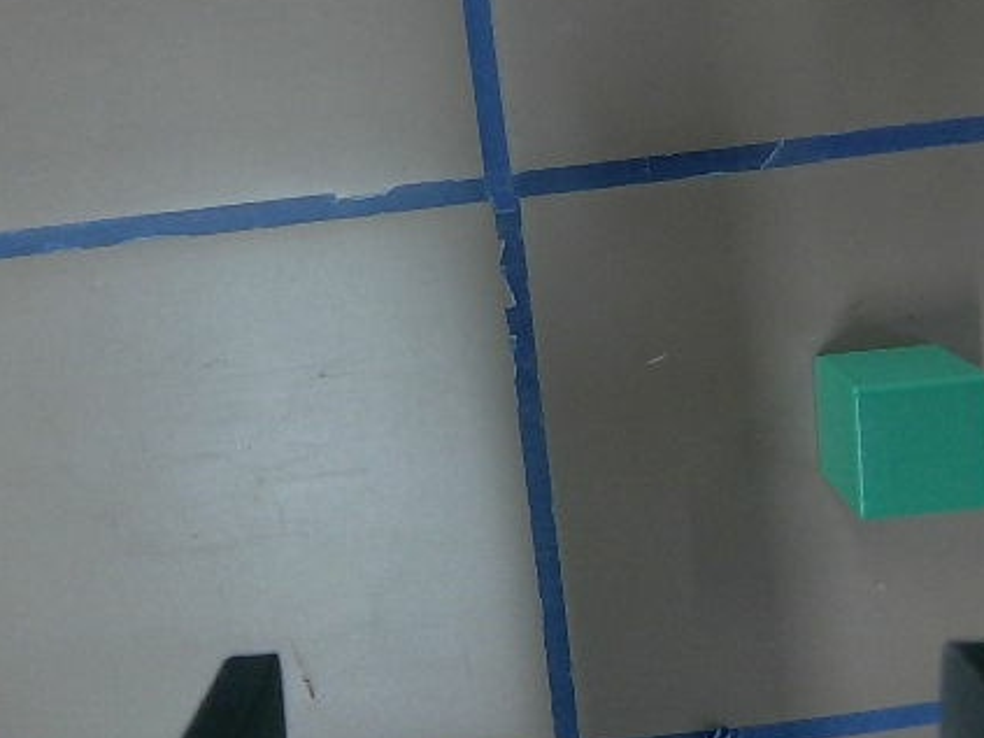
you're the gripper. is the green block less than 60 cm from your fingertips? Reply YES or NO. YES
